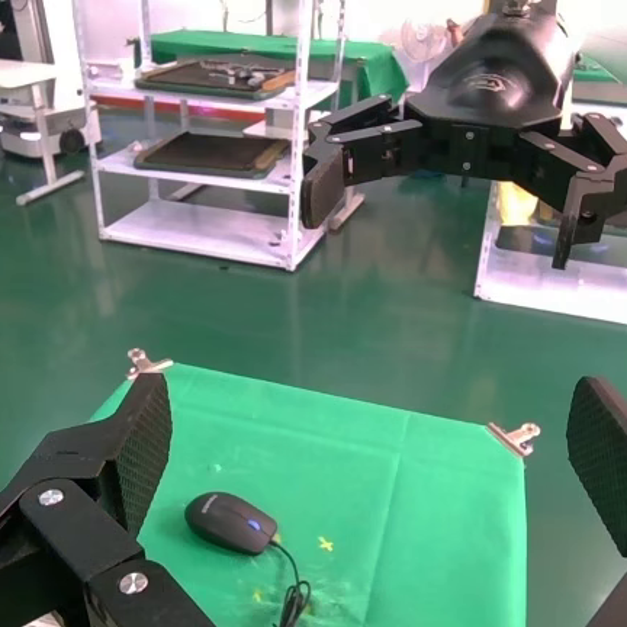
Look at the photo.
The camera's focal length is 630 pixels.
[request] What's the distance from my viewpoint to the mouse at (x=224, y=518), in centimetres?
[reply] I'd estimate 67.2 cm.
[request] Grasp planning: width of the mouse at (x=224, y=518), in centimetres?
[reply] That'd be about 5.4 cm.
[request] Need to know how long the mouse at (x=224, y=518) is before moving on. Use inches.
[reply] My estimate is 3.7 in.
